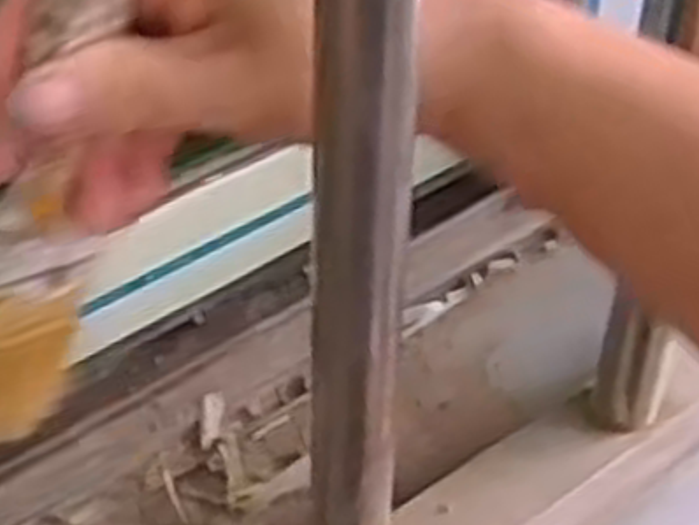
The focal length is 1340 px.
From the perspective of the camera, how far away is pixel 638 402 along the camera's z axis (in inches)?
17.88

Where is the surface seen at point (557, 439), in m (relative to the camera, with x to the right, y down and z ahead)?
(0.068, 0.058, 0.451)

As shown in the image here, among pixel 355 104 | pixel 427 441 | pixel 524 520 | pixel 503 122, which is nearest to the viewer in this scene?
pixel 355 104

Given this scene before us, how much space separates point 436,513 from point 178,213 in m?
0.137

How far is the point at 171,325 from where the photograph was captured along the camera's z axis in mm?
502

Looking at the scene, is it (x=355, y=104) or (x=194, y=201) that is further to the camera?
(x=194, y=201)

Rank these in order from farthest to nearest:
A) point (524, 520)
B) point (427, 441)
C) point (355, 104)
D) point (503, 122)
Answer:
point (427, 441)
point (524, 520)
point (503, 122)
point (355, 104)

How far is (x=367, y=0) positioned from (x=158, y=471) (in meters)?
0.247

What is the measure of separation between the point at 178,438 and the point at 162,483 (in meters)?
0.019

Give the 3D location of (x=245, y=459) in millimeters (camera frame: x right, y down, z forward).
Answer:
(-37, 68, 468)

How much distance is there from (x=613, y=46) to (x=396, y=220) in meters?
0.064

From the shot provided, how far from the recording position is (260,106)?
30.0cm

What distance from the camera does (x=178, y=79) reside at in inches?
11.68

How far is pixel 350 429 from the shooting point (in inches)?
13.36

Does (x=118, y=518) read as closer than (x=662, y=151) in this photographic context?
No

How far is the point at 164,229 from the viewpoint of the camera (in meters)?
0.468

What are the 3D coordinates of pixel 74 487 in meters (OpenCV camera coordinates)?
(-0.093, 0.076, 0.453)

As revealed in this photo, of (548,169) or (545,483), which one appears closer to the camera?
(548,169)

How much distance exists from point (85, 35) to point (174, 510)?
8.23 inches

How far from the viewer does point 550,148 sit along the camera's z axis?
1.023ft

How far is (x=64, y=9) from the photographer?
28.6cm

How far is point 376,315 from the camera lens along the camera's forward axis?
0.317m

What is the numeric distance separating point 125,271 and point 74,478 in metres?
0.073
